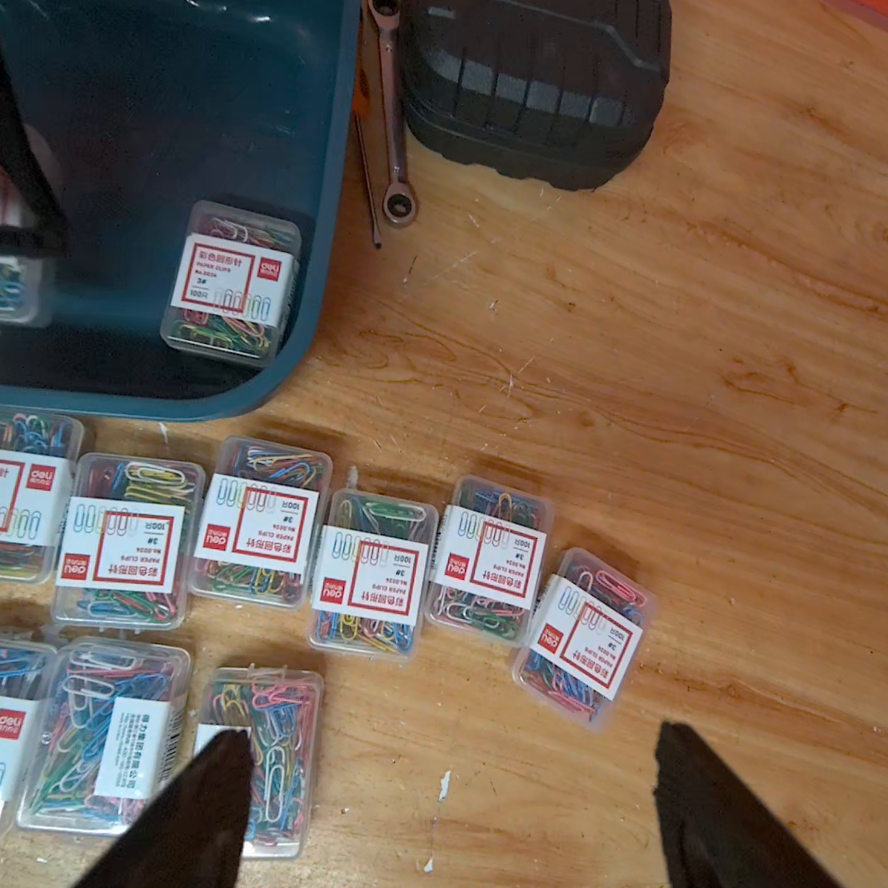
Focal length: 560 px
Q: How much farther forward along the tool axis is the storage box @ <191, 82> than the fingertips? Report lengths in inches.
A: 11.5 inches
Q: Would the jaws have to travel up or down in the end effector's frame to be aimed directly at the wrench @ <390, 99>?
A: Up
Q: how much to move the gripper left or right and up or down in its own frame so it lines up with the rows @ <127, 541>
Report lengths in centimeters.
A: Left by 14.5 centimeters, down by 5.8 centimeters
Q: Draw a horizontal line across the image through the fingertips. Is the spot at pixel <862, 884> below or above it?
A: Below
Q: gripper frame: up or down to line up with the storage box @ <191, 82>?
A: Up
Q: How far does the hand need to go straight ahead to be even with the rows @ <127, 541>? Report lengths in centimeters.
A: 13.7 centimeters
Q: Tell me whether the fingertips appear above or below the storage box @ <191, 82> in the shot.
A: Below
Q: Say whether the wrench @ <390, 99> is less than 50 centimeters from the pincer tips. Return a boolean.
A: True
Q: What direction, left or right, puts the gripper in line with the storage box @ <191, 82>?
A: Left
